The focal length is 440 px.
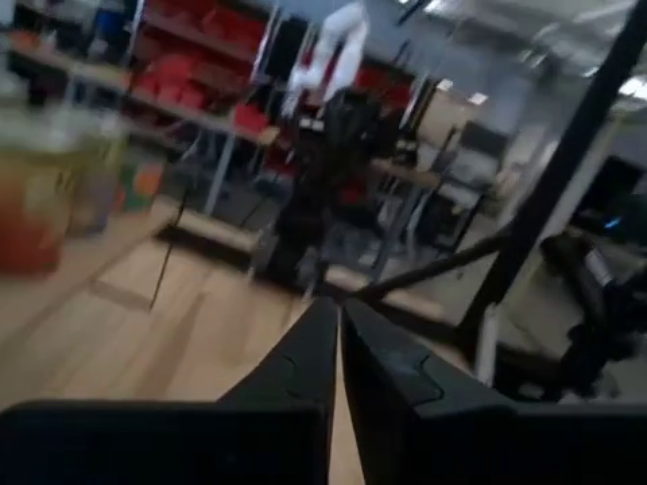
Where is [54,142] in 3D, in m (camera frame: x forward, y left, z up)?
(0.270, 0.172, 0.064)

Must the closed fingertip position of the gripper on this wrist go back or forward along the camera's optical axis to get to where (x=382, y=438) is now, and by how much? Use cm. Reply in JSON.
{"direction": "back", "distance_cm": 3.6}

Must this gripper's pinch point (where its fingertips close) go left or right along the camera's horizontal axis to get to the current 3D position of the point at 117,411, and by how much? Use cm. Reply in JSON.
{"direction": "left", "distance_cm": 2.2}

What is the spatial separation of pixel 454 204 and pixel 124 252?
3731 mm

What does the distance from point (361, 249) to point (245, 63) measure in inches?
73.26

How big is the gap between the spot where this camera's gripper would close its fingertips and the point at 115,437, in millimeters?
79

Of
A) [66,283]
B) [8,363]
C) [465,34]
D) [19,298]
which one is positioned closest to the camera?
[19,298]

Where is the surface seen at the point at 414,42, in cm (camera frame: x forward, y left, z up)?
(424.5, -87.3, 193.0)

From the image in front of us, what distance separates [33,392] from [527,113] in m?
4.771

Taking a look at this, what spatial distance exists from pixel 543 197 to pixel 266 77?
3.159 meters

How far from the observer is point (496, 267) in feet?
2.621

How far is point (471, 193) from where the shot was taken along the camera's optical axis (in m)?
3.822

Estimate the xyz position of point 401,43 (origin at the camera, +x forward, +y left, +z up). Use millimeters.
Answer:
(4255, -745, 1923)

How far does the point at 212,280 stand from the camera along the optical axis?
0.725 meters

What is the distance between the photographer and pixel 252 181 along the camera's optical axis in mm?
3562

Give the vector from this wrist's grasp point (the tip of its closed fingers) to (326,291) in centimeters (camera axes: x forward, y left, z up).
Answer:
(72.5, 0.0, -7.4)

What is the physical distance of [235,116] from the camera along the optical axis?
3099mm

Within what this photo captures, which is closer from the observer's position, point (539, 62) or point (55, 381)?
point (55, 381)

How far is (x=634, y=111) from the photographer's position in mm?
4282

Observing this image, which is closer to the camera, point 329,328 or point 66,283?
point 329,328

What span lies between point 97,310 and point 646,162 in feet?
17.023

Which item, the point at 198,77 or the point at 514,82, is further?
the point at 514,82

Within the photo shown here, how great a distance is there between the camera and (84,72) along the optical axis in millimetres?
3124

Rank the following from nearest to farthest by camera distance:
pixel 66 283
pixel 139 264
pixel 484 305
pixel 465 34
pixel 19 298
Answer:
pixel 19 298 < pixel 66 283 < pixel 139 264 < pixel 484 305 < pixel 465 34

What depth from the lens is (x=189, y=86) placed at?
120.33 inches

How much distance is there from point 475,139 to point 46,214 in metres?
3.838

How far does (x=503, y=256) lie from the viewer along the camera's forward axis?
0.788 meters
